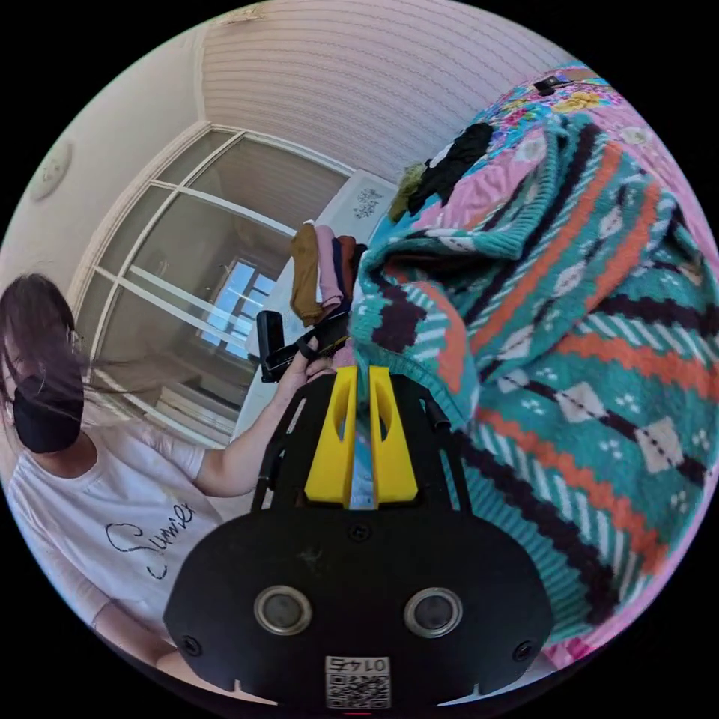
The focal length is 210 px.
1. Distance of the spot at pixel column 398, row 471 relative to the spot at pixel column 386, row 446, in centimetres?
In the real scene, the spot at pixel column 386, row 446 and the spot at pixel column 398, row 471 are separated by 1.1 centimeters, point to point.
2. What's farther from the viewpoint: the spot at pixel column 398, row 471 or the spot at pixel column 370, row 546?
Depth comparison of the spot at pixel column 398, row 471 and the spot at pixel column 370, row 546: the farther is the spot at pixel column 398, row 471.
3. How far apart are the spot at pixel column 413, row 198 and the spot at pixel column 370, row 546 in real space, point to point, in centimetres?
The actual distance between the spot at pixel column 413, row 198 and the spot at pixel column 370, row 546 is close to 123.7 centimeters.
